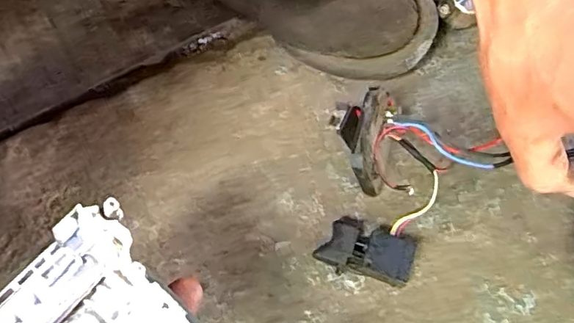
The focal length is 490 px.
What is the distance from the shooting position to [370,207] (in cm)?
32.9

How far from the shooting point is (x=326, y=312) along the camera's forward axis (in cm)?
30.3

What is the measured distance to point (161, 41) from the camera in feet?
1.332

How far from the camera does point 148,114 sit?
36.8 cm

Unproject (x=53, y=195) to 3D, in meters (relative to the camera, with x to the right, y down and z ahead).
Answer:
(-0.164, 0.024, 0.346)

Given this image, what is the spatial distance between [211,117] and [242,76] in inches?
1.67

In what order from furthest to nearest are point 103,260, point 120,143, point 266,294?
point 120,143 → point 266,294 → point 103,260

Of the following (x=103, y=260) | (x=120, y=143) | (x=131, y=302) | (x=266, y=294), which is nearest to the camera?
(x=131, y=302)

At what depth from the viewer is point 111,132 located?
14.34 inches

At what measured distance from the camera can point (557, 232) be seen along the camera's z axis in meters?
0.317

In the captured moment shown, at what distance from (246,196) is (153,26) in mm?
178

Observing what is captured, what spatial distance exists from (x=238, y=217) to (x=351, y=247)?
79 millimetres

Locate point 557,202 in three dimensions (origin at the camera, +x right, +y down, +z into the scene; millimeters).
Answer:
(181, 27, 328)

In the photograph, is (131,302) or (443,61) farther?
(443,61)

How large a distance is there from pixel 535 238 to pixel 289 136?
17.6cm

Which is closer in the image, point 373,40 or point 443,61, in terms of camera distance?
point 373,40

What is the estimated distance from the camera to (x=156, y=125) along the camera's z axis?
36.5cm

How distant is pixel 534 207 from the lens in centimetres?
32.4

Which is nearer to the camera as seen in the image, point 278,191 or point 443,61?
point 278,191

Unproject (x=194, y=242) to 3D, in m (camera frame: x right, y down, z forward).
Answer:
(-0.062, 0.054, 0.328)

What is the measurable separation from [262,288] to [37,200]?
0.172 m

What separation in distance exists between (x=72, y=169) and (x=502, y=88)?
288 mm

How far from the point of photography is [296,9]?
33.6cm
